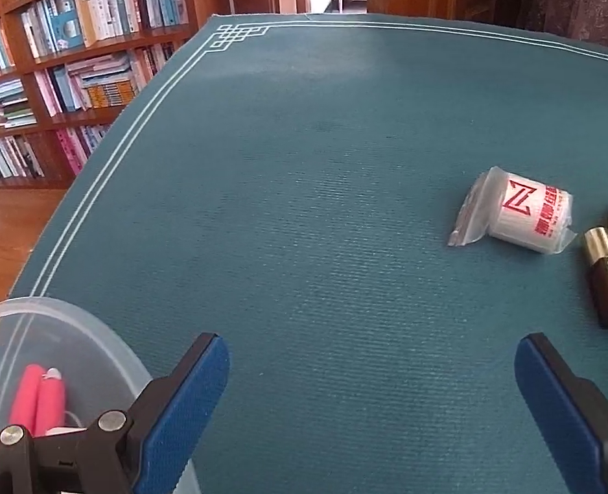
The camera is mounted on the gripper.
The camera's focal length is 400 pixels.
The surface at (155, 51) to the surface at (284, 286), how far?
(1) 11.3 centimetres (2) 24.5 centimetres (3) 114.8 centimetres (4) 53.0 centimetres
(3) 114.8 centimetres
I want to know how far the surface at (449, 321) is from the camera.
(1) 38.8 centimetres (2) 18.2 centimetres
(2) 18.2 centimetres
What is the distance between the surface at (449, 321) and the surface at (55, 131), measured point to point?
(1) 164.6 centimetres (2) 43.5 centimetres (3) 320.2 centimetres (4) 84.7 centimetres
(1) 164.6 centimetres
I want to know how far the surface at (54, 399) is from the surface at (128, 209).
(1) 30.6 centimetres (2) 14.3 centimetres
(2) 14.3 centimetres
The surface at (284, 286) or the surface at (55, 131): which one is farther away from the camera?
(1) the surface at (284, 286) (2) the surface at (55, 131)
(2) the surface at (55, 131)
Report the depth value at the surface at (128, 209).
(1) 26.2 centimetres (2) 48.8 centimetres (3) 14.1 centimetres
(1) 26.2 centimetres
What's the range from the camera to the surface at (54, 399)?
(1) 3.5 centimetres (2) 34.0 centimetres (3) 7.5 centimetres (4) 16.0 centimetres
(4) 16.0 centimetres
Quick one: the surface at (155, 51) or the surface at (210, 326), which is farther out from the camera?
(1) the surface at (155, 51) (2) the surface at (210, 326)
(1) the surface at (155, 51)
